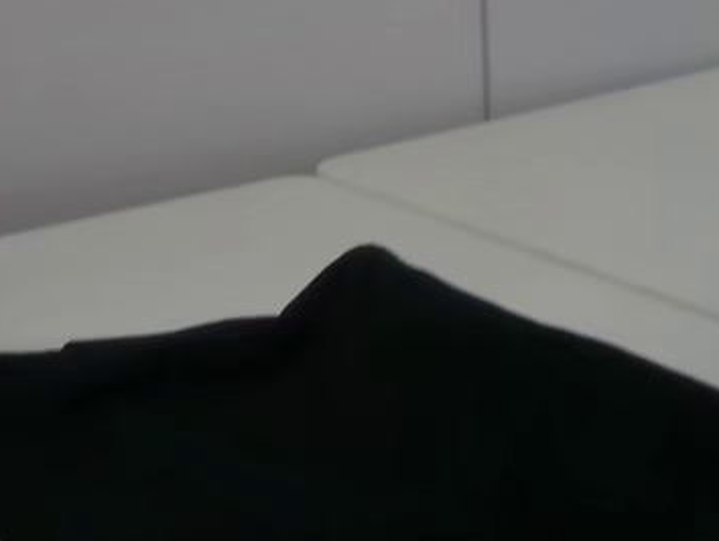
The spot at pixel [169, 55] has a depth from the camera of 82 cm.
From the camera's viewpoint, the closer of the spot at pixel [163, 204] and the spot at pixel [31, 291] is the spot at pixel [31, 291].
The distance from the camera to the spot at pixel [652, 45] is 103 cm.
The distance from the spot at pixel [31, 291] to the spot at pixel [411, 9] is 39 cm.
In this image, the depth of the spot at pixel [411, 9] is roughly 90 cm.
